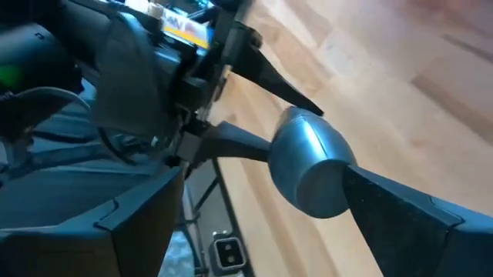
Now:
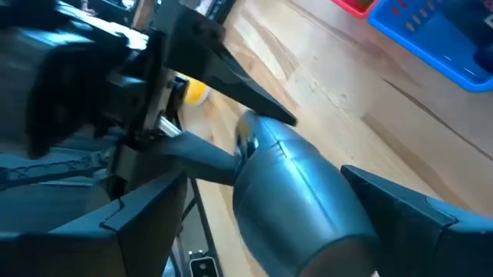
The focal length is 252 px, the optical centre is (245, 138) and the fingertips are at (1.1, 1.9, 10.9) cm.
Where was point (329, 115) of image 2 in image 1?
[370, 81]
